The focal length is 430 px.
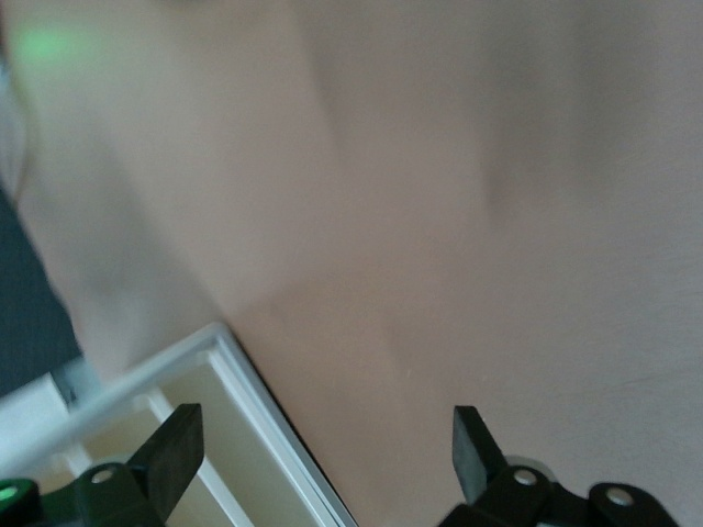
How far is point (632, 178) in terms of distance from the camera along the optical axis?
18.2cm

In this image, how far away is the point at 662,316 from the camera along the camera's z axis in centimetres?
19.8

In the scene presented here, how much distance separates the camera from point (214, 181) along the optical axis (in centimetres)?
33.8

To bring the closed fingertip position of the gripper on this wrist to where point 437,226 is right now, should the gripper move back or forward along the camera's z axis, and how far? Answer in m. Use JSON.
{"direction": "forward", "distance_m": 0.080}

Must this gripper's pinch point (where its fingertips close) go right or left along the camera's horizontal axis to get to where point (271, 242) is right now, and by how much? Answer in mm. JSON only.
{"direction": "left", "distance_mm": 54}

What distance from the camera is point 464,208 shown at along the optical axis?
0.230 meters

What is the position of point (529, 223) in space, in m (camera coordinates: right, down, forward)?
(0.088, -0.023, 0.214)

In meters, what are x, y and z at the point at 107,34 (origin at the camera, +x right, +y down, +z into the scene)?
(-0.197, -0.186, 0.335)

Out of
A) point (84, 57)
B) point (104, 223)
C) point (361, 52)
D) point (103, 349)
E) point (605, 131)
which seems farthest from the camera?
point (103, 349)

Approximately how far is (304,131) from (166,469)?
0.206m

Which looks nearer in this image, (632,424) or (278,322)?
(632,424)

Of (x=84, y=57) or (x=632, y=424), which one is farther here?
(x=84, y=57)

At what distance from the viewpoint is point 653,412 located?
21.9 cm

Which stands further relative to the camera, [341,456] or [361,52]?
[341,456]

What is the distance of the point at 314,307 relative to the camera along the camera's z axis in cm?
33.4

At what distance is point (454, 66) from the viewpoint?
203mm

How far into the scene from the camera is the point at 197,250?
39.3cm

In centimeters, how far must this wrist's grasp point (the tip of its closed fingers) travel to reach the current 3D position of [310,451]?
30.1

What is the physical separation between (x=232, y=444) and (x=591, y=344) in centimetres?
32.9

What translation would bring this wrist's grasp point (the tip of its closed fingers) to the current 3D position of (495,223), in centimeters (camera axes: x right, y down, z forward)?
(8.5, -8.6, 6.0)

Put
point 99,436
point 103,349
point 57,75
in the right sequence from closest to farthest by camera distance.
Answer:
point 99,436 < point 57,75 < point 103,349

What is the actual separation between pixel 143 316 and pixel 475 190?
0.449 metres

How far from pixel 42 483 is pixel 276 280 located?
0.215 m

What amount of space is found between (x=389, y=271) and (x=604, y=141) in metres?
0.140

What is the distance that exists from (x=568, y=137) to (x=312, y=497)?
0.398 m

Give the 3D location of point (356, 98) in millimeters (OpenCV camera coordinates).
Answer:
(1, -96, 239)

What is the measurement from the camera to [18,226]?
636 mm
